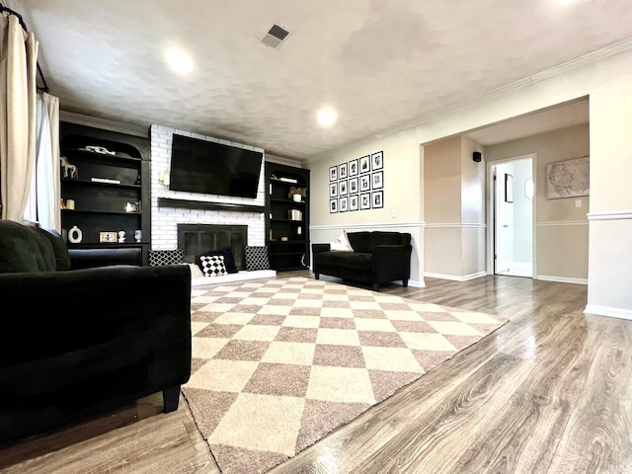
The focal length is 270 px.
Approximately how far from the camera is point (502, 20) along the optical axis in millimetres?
1993

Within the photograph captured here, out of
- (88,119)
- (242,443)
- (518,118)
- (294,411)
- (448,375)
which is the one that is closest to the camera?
(242,443)

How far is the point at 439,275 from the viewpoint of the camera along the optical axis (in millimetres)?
4625

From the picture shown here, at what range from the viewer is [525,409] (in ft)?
3.60

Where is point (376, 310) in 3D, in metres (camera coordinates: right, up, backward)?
(0.57, -0.69, -2.51)

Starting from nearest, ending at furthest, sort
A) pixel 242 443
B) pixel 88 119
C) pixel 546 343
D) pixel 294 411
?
pixel 242 443
pixel 294 411
pixel 546 343
pixel 88 119

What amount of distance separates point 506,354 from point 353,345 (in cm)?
91

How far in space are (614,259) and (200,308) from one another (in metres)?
3.79

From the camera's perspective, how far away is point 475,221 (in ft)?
15.3

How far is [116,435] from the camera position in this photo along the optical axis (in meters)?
0.96

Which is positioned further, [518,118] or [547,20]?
[518,118]

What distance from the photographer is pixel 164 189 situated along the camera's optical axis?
13.7ft

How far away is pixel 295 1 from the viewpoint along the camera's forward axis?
1848 mm

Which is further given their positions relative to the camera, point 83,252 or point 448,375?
point 83,252

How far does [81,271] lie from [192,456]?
2.34 ft

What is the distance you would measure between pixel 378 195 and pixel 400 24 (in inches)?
104

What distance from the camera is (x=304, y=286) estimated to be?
145 inches

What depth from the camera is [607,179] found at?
238cm

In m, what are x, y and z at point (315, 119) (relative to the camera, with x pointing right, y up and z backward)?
(-0.01, 1.69, -3.87)

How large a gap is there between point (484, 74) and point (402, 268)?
239cm

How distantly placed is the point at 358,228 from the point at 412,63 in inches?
108

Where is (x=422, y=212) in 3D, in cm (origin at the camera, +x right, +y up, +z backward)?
(156, 35, -392)

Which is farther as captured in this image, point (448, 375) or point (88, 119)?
point (88, 119)
